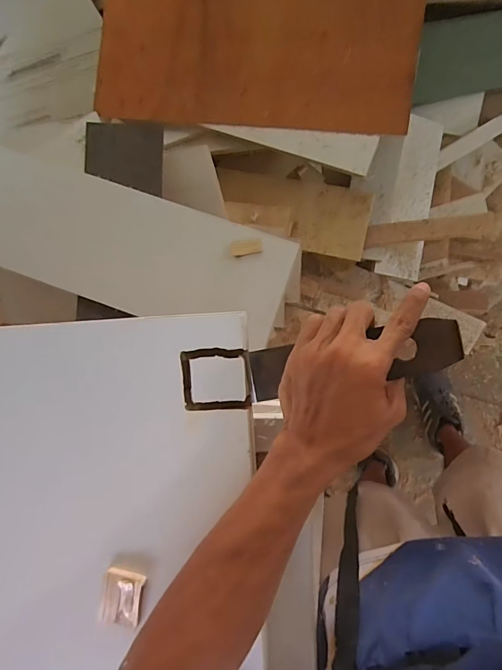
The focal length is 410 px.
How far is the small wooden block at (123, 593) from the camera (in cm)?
36.6
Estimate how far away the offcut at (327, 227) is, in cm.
84.4
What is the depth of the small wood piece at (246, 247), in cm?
62.6
